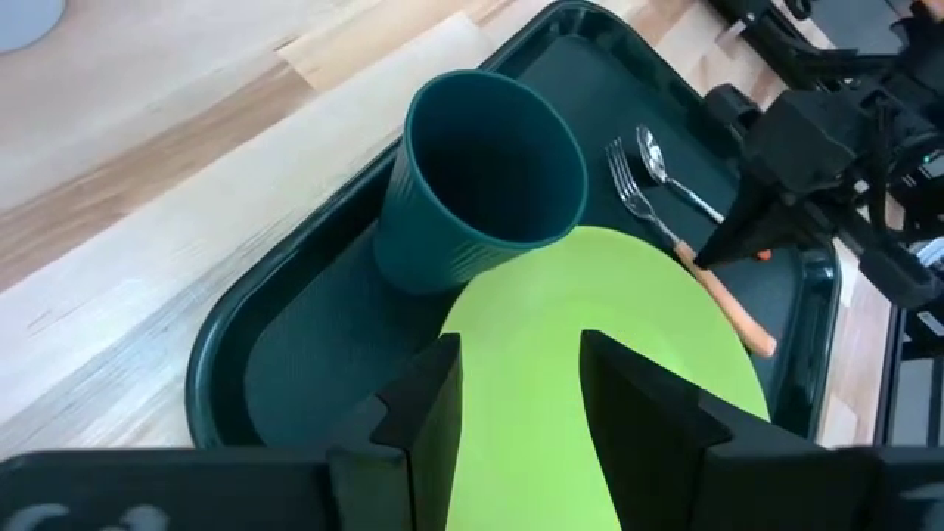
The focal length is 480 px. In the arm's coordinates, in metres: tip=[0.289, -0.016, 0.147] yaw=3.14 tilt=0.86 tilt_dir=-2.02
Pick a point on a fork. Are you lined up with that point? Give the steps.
Fork: at (758, 339)
Where the gripper would land if it went straight down: (358, 419)
Error right in the image ≈ 0.298 m
Error up in the image ≈ 0.069 m
Image right, in the arm's axes = (cos(yaw), sin(yaw)) = (cos(3.14), sin(3.14)) = (-1.000, 0.002)
Image up, in the arm's axes = (-sin(yaw), cos(yaw)) = (-0.002, -1.000)
Move = error right × image right + error up × image up = 0.298 × (-1.000, 0.002) + 0.069 × (-0.002, -1.000) = (-0.298, -0.068) m
Target = tip + move = (0.289, -0.016) + (-0.298, -0.068) = (-0.009, -0.084) m
Distance to move = √((-0.298)² + (-0.068)²) = 0.306 m
Lined up (within 0.02 m)? 0.306 ≥ 0.02, so no
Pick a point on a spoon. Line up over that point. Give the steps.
Spoon: at (651, 152)
Where the gripper would land if it went straight down: (358, 419)
Error right in the image ≈ 0.216 m
Error up in the image ≈ 0.219 m
Image right, in the arm's axes = (cos(yaw), sin(yaw)) = (cos(3.14), sin(3.14)) = (-1.000, 0.002)
Image up, in the arm's axes = (-sin(yaw), cos(yaw)) = (-0.002, -1.000)
Move = error right × image right + error up × image up = 0.216 × (-1.000, 0.002) + 0.219 × (-0.002, -1.000) = (-0.216, -0.219) m
Target = tip + move = (0.289, -0.016) + (-0.216, -0.219) = (0.073, -0.235) m
Distance to move = √((-0.216)² + (-0.219)²) = 0.308 m
Lined up before moving (within 0.02 m)? 0.308 ≥ 0.02, so no
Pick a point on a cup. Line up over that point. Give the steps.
Cup: at (487, 191)
Where the gripper would land if it went straight down: (358, 419)
Error right in the image ≈ 0.047 m
Error up in the image ≈ 0.117 m
Image right, in the arm's axes = (cos(yaw), sin(yaw)) = (cos(3.14), sin(3.14)) = (-1.000, 0.002)
Image up, in the arm's axes = (-sin(yaw), cos(yaw)) = (-0.002, -1.000)
Move = error right × image right + error up × image up = 0.047 × (-1.000, 0.002) + 0.117 × (-0.002, -1.000) = (-0.047, -0.117) m
Target = tip + move = (0.289, -0.016) + (-0.047, -0.117) = (0.242, -0.133) m
Distance to move = √((-0.047)² + (-0.117)²) = 0.126 m
Lined up before moving (within 0.02 m)? 0.126 ≥ 0.02, so no
